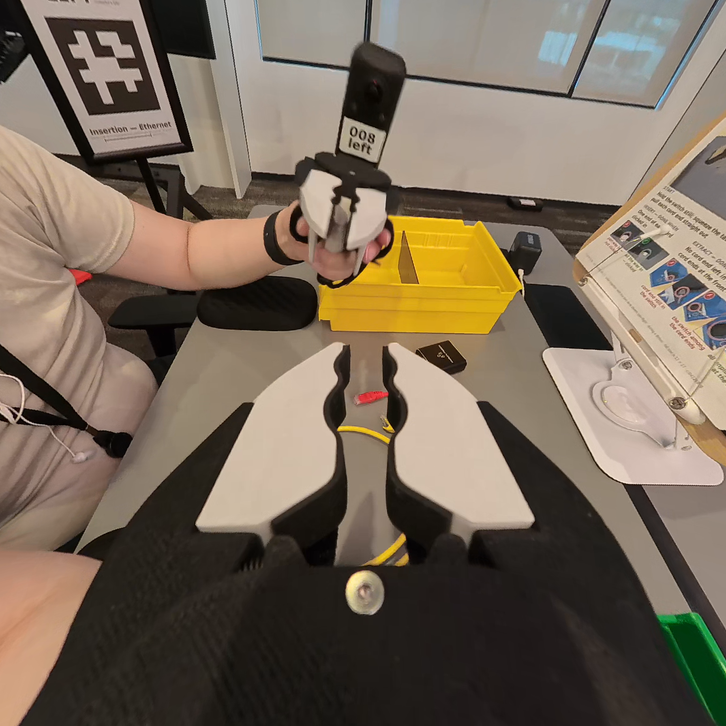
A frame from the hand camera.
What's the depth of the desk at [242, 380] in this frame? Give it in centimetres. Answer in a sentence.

The desk at [242, 380] lies at roughly 44.8 cm from the camera.

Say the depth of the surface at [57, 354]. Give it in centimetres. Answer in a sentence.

In this image, the depth of the surface at [57, 354] is roughly 36.8 cm.

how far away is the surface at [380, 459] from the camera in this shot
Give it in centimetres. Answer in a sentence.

Looking through the camera, the surface at [380, 459] is about 38.3 cm away.

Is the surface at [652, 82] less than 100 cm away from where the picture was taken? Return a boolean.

False

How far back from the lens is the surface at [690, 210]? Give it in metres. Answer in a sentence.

The surface at [690, 210] lies at roughly 0.339 m from the camera.

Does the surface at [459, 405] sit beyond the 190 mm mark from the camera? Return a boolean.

False

